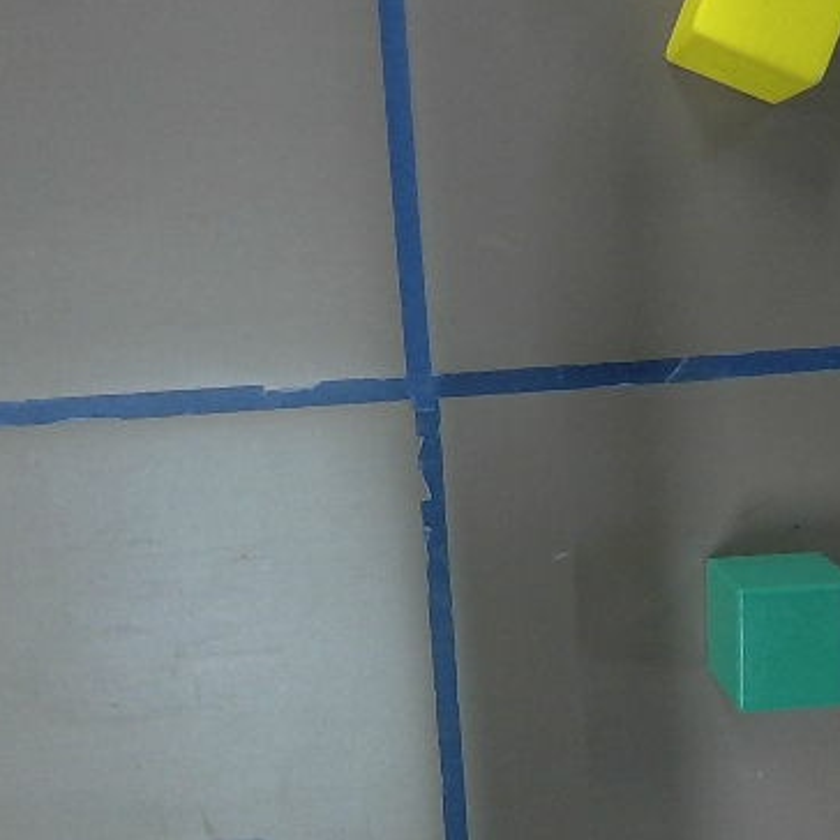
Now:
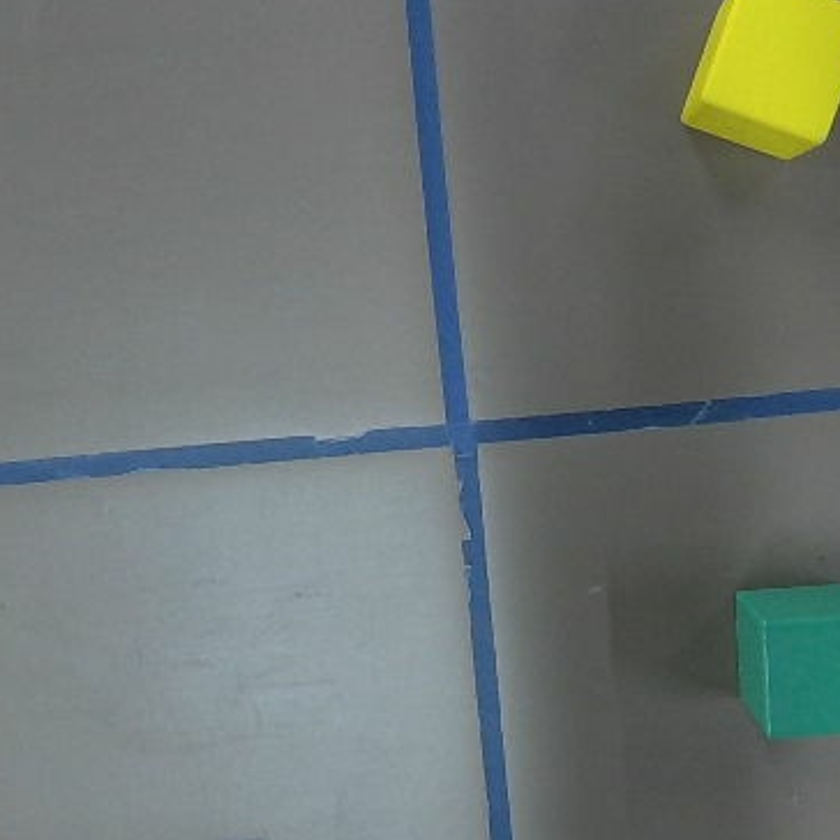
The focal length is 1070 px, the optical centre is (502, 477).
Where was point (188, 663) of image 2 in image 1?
[121, 629]
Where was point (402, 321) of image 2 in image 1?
[361, 264]
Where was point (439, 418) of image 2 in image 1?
[399, 370]
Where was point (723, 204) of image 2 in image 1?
[706, 148]
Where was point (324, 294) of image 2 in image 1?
[276, 231]
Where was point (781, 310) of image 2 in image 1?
[763, 263]
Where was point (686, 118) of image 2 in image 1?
[671, 55]
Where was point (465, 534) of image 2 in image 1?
[424, 494]
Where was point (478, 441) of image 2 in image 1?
[440, 396]
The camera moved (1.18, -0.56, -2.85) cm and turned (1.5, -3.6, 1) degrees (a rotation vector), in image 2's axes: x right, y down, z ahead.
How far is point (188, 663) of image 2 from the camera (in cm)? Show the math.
Match in image 1: (121, 629)
Lens distortion: small
Without the rotation = (121, 629) rotated by (-1.5, 3.6, -1) degrees = (197, 660)
Disparity in x = 197 - 188 = 9 px, too small to triangulate
Estimated depth ≈ 47.4 cm
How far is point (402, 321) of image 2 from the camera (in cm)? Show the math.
Match in image 1: (361, 264)
Lens distortion: small
Without the rotation = (361, 264) rotated by (-1.5, 3.6, -1) degrees = (426, 296)
Disparity in y = 296 - 321 = -25 px
Pixels from centre = 296 - 477 = -181 px
Depth = (focal length · move down - pixels from centre · move ahead) / disparity = (1070 · (-0.56) - (-181) · (-2.85)) / (-25) = (-599.2 - 515.85) / (-25) = -1115.05 / (-25) = 44.6 cm
